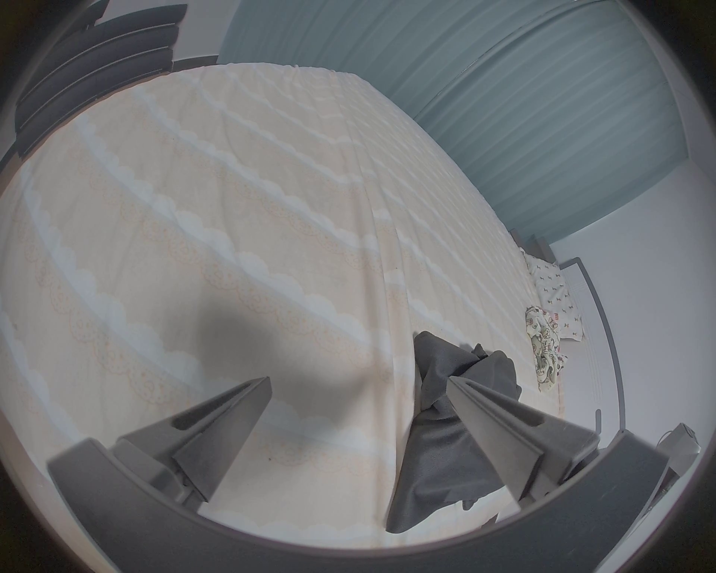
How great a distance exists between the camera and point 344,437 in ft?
0.37

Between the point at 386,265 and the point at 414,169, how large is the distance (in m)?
0.33

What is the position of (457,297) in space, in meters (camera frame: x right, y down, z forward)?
(0.154, 0.017, 0.276)

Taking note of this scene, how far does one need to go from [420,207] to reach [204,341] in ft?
1.15

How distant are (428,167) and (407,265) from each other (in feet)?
1.43

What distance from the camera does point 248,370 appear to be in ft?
0.32

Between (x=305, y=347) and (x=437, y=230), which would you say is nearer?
(x=305, y=347)

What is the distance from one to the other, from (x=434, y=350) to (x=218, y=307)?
0.578 feet

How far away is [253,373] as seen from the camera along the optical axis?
99 mm

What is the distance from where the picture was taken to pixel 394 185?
0.964ft

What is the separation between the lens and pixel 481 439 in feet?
0.19

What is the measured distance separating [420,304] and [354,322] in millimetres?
95

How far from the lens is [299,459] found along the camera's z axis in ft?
0.30

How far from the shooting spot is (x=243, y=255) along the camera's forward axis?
0.12 m

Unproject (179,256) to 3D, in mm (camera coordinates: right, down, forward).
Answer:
(-112, -19, 95)

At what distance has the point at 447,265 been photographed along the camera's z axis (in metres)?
0.29

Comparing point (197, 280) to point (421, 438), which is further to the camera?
point (421, 438)

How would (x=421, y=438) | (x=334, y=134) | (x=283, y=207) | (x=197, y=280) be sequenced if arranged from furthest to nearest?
(x=334, y=134) → (x=283, y=207) → (x=421, y=438) → (x=197, y=280)

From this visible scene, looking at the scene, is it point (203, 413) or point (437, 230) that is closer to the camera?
point (203, 413)

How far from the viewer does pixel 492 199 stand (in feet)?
4.25

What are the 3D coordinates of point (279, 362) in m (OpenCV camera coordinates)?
(-0.048, 0.047, 0.110)

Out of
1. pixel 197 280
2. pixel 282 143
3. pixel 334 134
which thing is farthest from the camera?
pixel 334 134

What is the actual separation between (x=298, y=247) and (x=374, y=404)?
5.35 inches
